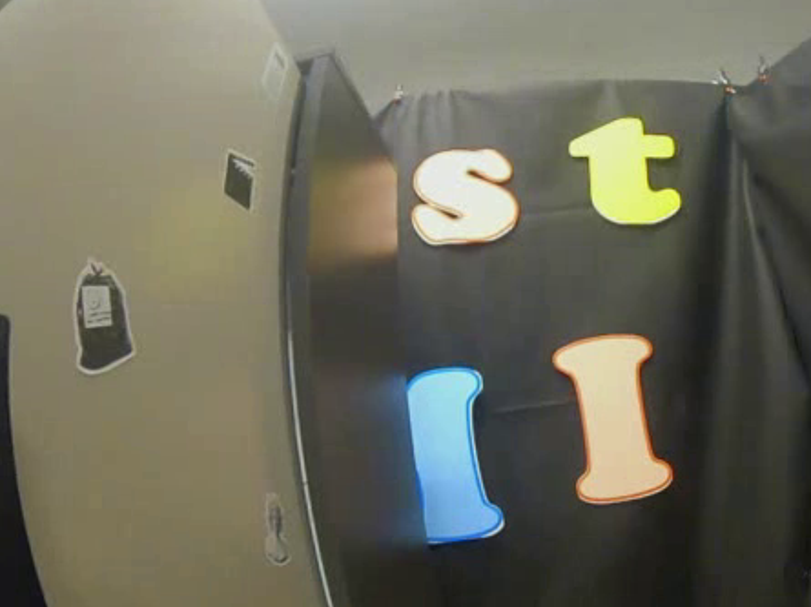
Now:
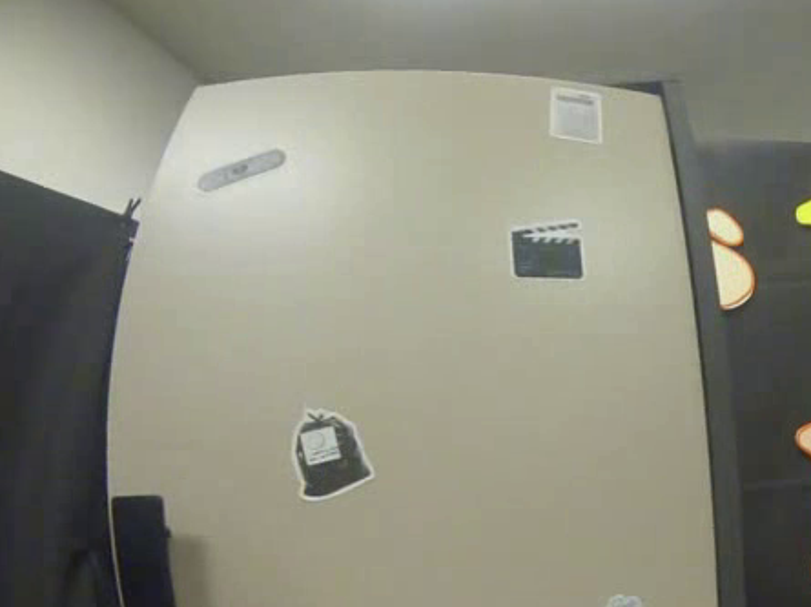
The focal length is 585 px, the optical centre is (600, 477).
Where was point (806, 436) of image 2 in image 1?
[563, 357]
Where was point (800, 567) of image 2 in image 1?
[562, 486]
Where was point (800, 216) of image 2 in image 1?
[573, 148]
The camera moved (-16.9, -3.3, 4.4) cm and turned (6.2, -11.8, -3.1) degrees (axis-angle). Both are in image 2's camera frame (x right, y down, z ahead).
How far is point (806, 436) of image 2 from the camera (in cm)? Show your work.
In image 1: (563, 357)
Lens distortion: too large to triangulate
Estimated depth ≈ 81.8 cm
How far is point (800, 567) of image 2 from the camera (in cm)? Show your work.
In image 1: (562, 486)
Lens distortion: too large to triangulate
Estimated depth ≈ 79.8 cm
